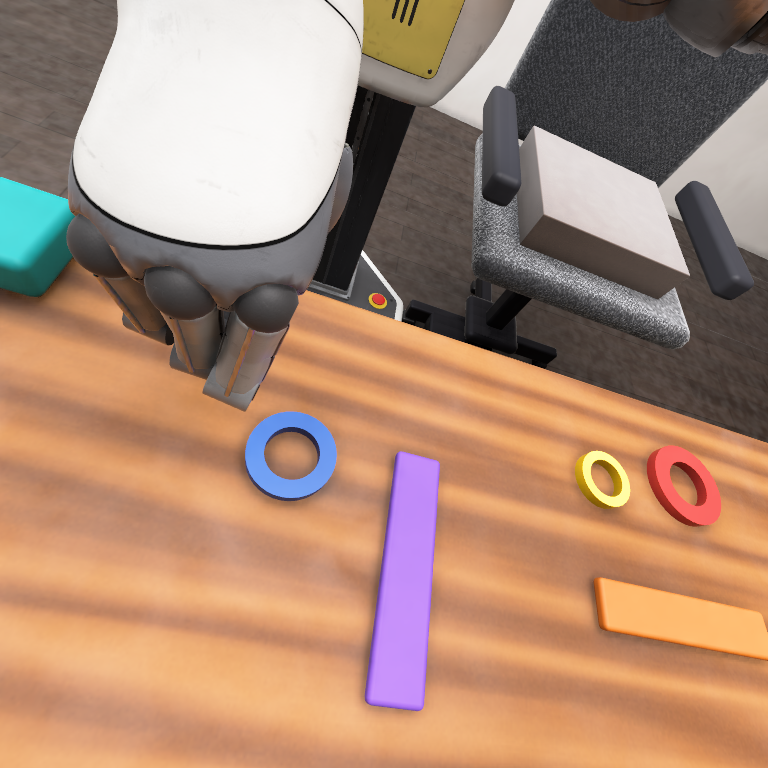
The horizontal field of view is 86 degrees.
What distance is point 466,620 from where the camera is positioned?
0.231 meters

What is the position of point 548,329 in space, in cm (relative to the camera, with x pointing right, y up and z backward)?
(63.3, 21.0, -156.7)

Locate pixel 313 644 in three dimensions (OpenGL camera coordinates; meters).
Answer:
(-0.035, -0.129, -0.202)

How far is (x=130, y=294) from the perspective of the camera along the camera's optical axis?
0.410ft

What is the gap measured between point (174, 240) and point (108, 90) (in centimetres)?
3.9

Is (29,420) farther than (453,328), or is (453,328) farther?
(453,328)

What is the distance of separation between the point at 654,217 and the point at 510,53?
1474 mm

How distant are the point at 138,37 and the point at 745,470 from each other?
50.0cm

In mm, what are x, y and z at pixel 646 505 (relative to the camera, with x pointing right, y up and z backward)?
(201, -93, -313)

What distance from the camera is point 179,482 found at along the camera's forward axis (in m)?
0.217

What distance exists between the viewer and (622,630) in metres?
0.250

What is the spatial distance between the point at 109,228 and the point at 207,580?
0.169 metres

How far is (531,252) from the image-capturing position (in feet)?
2.790

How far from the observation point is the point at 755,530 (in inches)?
13.28

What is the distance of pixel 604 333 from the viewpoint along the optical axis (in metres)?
1.668

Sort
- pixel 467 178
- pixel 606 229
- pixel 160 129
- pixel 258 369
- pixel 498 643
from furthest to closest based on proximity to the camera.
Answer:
pixel 467 178
pixel 606 229
pixel 498 643
pixel 258 369
pixel 160 129

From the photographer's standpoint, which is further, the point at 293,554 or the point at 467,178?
the point at 467,178

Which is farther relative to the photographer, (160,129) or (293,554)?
(293,554)

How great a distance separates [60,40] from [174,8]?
82.17 inches

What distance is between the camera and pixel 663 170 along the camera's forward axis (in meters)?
1.075

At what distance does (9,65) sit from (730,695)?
217.5cm

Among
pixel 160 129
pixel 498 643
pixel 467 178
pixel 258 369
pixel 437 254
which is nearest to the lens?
pixel 160 129

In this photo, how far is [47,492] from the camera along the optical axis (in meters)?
0.197
